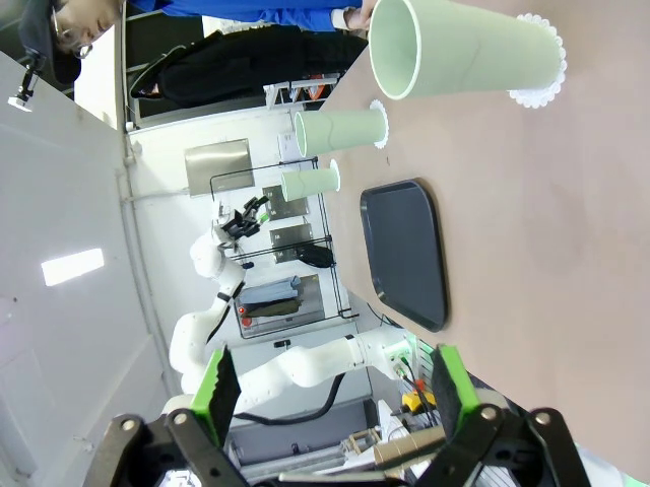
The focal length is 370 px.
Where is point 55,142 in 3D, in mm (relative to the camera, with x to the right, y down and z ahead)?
(-2284, -924, 2368)

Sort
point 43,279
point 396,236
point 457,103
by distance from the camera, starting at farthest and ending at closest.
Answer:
point 43,279 > point 396,236 > point 457,103

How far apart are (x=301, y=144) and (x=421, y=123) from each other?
255 mm

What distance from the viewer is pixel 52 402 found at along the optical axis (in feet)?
5.841

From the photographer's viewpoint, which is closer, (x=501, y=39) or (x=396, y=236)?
(x=501, y=39)

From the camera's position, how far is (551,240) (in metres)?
0.327

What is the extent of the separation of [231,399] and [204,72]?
2.433 metres

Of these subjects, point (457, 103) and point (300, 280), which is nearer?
point (457, 103)

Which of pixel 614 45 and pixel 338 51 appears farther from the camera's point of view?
pixel 338 51

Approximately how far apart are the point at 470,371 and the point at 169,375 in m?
4.612

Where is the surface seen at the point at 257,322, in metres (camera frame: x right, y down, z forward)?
(-0.892, 0.849, 4.444)

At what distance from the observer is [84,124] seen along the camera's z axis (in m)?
2.932

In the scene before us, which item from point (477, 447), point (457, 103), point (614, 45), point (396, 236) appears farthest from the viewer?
point (396, 236)

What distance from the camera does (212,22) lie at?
270.2 centimetres

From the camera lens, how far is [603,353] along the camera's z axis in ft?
0.890

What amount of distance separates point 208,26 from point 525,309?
11.087 ft

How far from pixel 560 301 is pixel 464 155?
8.70 inches

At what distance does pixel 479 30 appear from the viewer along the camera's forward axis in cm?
22.1

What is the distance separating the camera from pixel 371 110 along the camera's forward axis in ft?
2.186

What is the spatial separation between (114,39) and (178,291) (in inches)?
130.63

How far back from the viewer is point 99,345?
8.706ft

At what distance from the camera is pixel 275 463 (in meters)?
4.753

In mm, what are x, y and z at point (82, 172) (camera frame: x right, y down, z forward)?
(-2312, -754, 2858)
